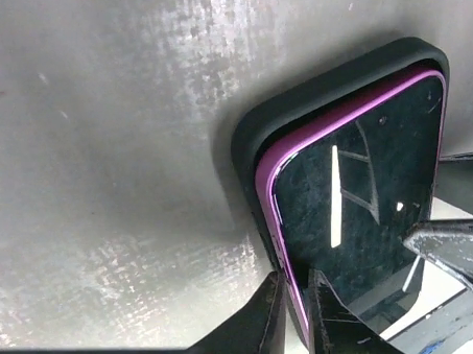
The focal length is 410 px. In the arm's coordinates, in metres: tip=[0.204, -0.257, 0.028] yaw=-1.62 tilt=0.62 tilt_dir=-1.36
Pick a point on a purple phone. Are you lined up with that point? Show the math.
Purple phone: at (345, 184)
Where the gripper would land if lowered vertically: (271, 254)
Error right in the image ≈ 0.019 m
Error up in the image ≈ 0.035 m
Image right, in the arm's axes = (cos(yaw), sin(yaw)) = (cos(-1.62), sin(-1.62)) = (-0.049, -0.999)
Image up, in the arm's axes = (-sin(yaw), cos(yaw)) = (0.999, -0.049)
Move = error right · image right + error up · image up = 0.019 · (-0.049, -0.999) + 0.035 · (0.999, -0.049) = (0.034, -0.021) m
Target = tip + move = (0.204, -0.257) + (0.034, -0.021) = (0.238, -0.278) m
Distance to move = √(0.034² + (-0.021)²) = 0.040 m
Lined up (within 0.02 m)? 0.040 ≥ 0.02, so no
